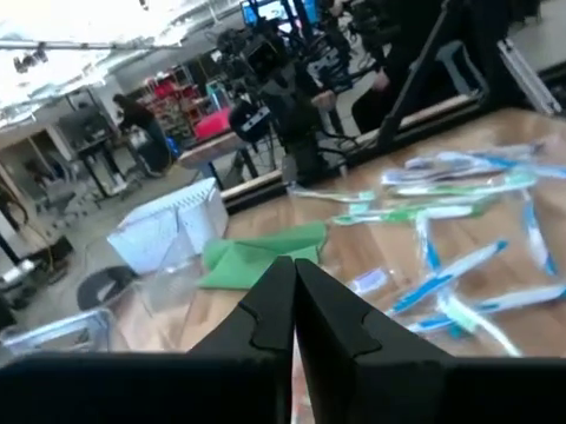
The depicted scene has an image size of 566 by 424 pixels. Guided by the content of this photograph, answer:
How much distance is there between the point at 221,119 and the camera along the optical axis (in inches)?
83.77

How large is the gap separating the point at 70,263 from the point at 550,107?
4.67 m

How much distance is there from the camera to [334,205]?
2.093 ft

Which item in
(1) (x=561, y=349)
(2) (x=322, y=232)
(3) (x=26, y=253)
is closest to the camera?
(1) (x=561, y=349)

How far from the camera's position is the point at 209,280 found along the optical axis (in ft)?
1.81

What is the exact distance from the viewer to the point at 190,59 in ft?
16.99

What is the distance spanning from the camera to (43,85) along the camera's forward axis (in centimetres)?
477.1

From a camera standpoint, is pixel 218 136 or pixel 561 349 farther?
pixel 218 136

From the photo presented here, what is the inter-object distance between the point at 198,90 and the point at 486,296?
5.45 metres

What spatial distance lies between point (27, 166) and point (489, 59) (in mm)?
5522

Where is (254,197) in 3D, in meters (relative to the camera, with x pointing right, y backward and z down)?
(-0.061, -0.788, -0.030)

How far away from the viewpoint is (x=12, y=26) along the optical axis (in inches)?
164.68

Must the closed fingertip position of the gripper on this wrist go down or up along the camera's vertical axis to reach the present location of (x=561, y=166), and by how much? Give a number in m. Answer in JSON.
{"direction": "up", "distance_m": 0.073}

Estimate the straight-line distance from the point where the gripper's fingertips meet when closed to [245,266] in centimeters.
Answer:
39.8

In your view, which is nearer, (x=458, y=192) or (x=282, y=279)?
(x=282, y=279)

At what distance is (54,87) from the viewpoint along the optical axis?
485.6 cm

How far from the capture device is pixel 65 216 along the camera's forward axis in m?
5.05

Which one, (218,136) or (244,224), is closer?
(244,224)

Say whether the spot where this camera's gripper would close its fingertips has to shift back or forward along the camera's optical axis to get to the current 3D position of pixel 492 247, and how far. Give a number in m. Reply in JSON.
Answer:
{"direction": "forward", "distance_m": 0.262}

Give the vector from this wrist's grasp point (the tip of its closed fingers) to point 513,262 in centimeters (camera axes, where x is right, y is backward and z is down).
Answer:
(20.9, -25.3, 2.6)

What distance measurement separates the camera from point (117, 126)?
522.2cm

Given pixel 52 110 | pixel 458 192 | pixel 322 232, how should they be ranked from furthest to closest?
pixel 52 110 → pixel 322 232 → pixel 458 192

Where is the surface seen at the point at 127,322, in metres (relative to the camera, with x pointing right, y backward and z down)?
(-0.232, -0.556, 0.165)

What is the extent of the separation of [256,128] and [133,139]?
17.258ft

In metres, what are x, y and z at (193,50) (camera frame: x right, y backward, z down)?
(-1.222, -5.159, -2.217)

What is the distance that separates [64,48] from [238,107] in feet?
17.73

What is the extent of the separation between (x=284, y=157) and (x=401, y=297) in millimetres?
466
